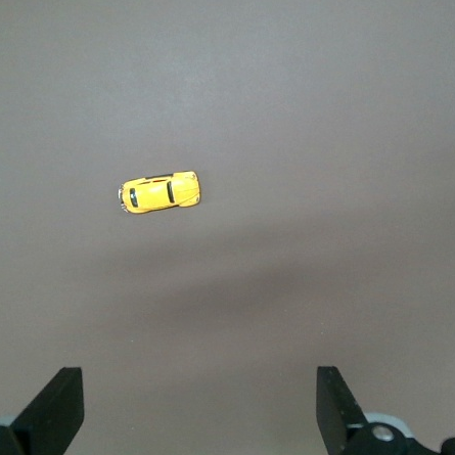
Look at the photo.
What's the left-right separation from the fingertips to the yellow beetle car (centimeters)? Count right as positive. -9.2
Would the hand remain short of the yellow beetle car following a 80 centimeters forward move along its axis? no
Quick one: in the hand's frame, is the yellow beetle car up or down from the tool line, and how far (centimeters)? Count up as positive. +6.9
